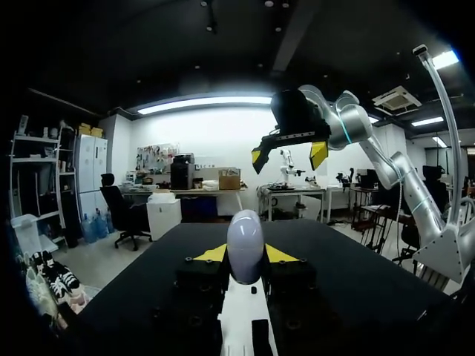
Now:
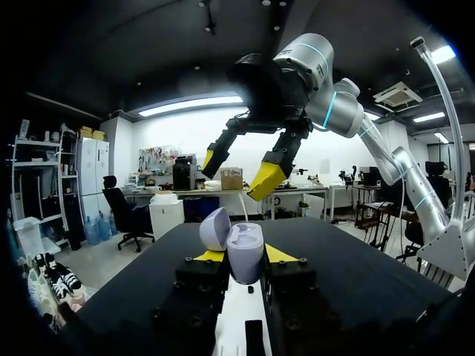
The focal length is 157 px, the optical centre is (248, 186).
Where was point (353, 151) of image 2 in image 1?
[351, 153]
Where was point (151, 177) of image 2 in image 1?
[149, 176]
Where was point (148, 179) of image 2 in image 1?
[145, 177]
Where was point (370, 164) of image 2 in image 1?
[368, 167]
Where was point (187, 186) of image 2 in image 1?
[185, 185]
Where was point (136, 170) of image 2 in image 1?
[134, 168]
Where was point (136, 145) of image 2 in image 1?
[134, 143]
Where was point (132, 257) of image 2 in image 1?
[131, 256]
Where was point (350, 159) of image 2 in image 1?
[348, 162]
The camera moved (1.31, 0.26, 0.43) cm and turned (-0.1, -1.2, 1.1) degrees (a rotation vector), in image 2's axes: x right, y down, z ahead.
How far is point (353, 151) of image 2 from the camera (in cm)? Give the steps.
Match in image 1: (351, 153)
Lens distortion: too large to triangulate
Estimated depth ≈ 318.9 cm
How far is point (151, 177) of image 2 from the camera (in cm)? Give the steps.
Match in image 1: (149, 176)
Lens distortion: too large to triangulate
Estimated depth ≈ 305.1 cm
